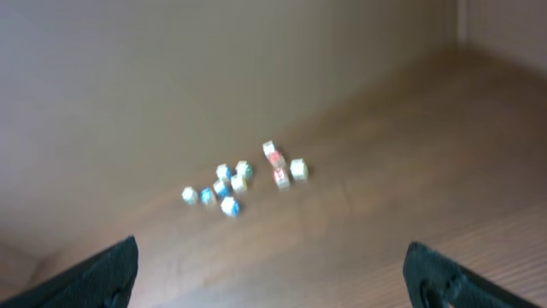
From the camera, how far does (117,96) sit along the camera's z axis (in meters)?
0.705

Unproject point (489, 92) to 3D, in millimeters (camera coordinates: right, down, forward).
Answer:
(489, -135, 615)

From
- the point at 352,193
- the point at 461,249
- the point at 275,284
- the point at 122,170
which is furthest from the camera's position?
the point at 122,170

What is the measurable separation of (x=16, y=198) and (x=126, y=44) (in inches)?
24.59

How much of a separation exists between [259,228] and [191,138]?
349mm

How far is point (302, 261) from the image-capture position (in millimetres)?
546

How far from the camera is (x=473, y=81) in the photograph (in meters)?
0.657

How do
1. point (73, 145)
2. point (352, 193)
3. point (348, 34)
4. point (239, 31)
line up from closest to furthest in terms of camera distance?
point (352, 193) → point (239, 31) → point (348, 34) → point (73, 145)

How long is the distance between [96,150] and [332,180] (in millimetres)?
664

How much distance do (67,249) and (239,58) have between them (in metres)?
0.922

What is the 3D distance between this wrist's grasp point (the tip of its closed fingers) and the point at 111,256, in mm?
49

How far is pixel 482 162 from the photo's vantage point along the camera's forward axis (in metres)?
0.515

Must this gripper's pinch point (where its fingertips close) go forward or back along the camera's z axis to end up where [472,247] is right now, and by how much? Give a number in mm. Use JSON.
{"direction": "forward", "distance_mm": 337}

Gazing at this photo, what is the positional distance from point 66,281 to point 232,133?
779mm

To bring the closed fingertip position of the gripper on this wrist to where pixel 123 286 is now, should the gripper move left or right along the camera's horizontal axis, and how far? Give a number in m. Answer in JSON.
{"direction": "left", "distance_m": 0.046}

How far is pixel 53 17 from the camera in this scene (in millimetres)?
578

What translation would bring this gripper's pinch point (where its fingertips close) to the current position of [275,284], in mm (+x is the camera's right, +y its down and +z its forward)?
(10, 221, 445)

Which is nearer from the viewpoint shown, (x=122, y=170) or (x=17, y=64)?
(x=17, y=64)

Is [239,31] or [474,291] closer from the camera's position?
[474,291]

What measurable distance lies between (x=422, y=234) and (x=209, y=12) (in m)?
0.627

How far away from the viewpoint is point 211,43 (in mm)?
665

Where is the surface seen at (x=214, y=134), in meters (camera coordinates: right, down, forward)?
(-0.166, -0.055, 0.829)

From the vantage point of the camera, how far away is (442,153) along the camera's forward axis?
22.28 inches

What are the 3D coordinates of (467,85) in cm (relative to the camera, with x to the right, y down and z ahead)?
(47.0, -16.1, 65.7)

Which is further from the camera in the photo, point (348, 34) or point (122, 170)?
point (122, 170)

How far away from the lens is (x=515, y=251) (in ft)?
1.325

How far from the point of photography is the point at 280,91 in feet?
2.552
